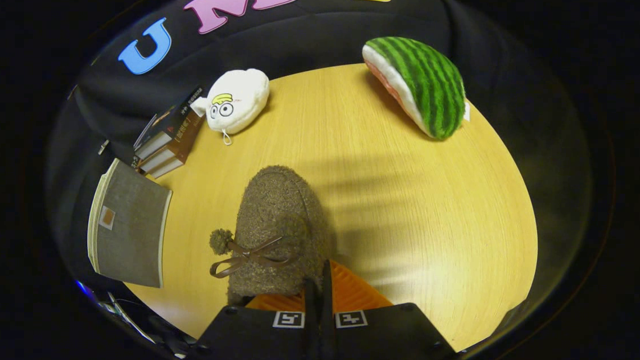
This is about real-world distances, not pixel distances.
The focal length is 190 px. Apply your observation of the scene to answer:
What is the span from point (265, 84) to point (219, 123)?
13.8cm

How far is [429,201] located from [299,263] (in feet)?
0.581

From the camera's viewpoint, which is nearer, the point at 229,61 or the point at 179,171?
the point at 179,171

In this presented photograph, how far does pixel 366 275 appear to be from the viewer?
175mm

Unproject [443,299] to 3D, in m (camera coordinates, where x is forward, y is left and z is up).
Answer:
(0.131, -0.140, -0.152)

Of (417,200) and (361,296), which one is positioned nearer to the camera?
(361,296)

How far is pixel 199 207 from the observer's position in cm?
28.8

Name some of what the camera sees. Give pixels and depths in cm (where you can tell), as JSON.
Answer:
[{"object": "shoe", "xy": [278, 231], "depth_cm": 11.8}, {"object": "box", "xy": [128, 228]}, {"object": "books", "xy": [170, 137], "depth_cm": 30.4}]

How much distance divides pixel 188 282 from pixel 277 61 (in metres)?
0.757

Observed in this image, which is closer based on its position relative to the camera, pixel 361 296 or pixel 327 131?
pixel 361 296

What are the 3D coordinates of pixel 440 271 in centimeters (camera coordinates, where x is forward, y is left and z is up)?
(15.2, -13.6, -11.6)

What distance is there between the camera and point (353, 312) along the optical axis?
62mm

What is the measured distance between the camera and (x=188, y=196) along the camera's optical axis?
313mm

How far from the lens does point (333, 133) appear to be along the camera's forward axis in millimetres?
293

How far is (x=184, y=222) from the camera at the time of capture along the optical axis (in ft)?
0.920

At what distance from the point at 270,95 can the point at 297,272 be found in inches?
18.81

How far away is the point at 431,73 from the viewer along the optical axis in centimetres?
17.9

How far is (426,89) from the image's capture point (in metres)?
0.193
